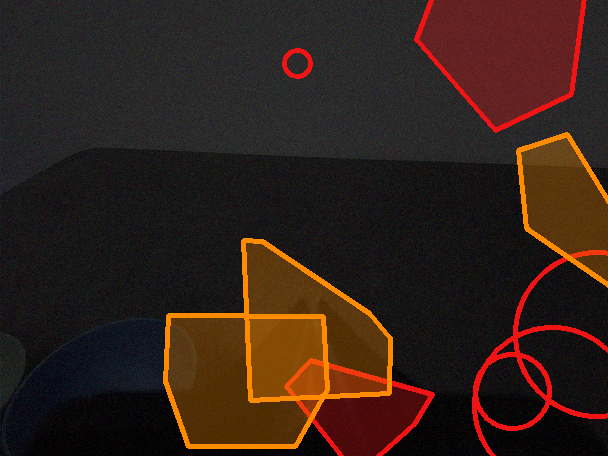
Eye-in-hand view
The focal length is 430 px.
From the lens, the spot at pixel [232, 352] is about 455 mm away.
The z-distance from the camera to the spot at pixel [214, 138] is 905 mm.
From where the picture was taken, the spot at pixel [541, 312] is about 452 mm away.
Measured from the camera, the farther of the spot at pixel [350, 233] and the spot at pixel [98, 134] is the spot at pixel [98, 134].
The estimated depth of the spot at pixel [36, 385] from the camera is 356 mm.
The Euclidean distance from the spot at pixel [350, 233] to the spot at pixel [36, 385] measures 401 mm.
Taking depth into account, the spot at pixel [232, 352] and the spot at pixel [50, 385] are 164 mm apart.
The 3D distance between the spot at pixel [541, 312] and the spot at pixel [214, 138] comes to 694 mm.
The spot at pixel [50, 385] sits 367 mm from the camera.
